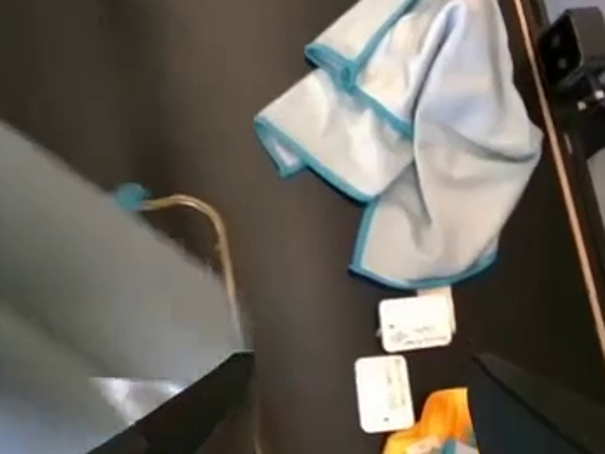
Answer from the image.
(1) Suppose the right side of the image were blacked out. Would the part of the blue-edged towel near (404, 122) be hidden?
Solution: Yes
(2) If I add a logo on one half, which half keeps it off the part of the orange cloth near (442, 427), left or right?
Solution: Left
